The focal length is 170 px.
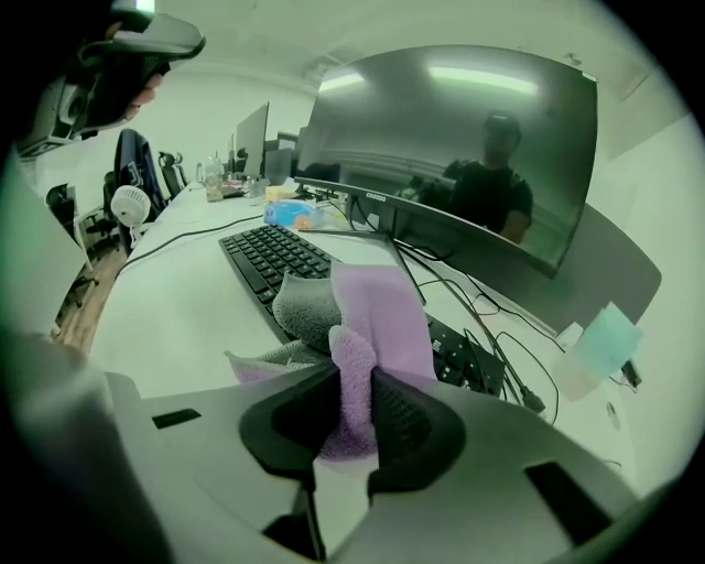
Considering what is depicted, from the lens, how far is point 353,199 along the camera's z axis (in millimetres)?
352

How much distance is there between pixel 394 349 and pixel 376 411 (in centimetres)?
4.1

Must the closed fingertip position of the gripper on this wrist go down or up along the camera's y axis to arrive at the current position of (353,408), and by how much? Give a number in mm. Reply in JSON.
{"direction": "down", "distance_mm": 23}

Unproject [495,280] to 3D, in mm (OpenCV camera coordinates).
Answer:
(286, -11, 294)

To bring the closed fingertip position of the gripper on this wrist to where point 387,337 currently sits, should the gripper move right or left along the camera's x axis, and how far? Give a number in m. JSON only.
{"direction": "right", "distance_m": 0.026}

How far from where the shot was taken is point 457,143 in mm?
186

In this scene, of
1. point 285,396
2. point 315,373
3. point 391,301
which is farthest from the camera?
point 391,301

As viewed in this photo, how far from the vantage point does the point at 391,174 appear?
26.1cm

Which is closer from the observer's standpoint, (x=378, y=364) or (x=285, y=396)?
(x=285, y=396)

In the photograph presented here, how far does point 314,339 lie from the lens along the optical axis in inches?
4.88

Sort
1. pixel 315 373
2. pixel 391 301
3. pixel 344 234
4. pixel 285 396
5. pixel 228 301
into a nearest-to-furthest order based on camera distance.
pixel 285 396 < pixel 315 373 < pixel 391 301 < pixel 228 301 < pixel 344 234

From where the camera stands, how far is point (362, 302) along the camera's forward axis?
4.31 inches

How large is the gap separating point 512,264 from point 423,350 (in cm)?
30.9

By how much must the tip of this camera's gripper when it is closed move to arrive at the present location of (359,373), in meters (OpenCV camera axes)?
(0.008, 0.001, -0.011)

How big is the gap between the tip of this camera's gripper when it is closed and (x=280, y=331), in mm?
71

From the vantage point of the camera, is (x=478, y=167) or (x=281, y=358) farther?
(x=478, y=167)

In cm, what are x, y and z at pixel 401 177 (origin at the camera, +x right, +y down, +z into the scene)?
(7.3, -18.3, 25.2)

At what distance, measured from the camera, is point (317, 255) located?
0.240m

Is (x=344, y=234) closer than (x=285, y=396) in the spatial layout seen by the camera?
No

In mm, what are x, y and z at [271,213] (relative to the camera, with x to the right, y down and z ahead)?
(-226, -189, 390)

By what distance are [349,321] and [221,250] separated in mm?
290

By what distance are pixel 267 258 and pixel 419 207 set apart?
0.796ft

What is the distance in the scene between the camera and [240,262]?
0.204m

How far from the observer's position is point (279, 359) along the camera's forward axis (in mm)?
122

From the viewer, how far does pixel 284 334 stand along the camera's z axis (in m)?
0.136

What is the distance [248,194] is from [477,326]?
1.077 meters

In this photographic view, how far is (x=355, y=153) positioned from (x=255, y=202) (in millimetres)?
526
